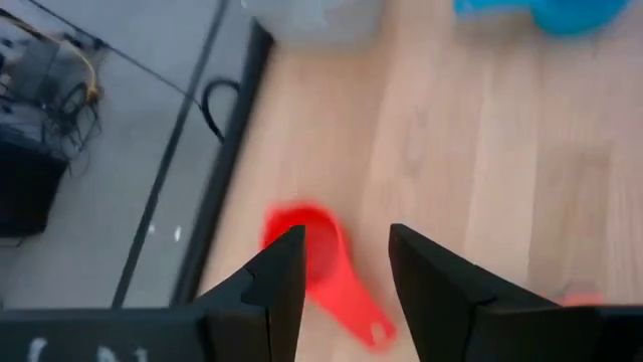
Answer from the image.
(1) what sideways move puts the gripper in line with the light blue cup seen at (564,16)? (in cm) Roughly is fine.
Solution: 19 centimetres right.
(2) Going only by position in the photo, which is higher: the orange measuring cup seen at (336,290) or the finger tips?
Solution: The finger tips.
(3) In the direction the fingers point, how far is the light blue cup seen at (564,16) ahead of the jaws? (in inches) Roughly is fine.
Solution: Around 8 inches.
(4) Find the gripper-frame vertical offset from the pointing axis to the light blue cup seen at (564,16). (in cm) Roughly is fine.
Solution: 10 centimetres up.
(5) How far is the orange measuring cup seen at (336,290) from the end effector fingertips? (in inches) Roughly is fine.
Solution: Around 7 inches.
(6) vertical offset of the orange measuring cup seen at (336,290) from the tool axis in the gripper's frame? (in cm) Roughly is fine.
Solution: 12 centimetres down.
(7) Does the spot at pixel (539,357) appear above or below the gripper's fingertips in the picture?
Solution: Below.
